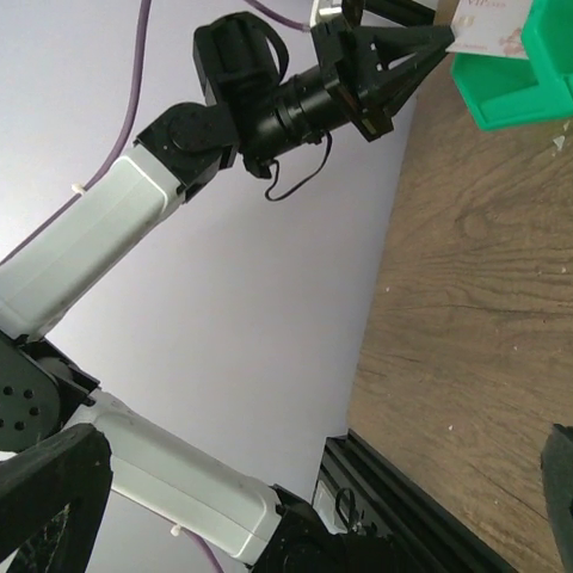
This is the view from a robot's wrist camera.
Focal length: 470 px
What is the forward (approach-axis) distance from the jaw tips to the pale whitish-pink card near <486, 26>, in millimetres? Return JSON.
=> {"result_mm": 350}
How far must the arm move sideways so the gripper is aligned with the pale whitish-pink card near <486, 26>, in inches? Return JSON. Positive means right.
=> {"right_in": 5.0}
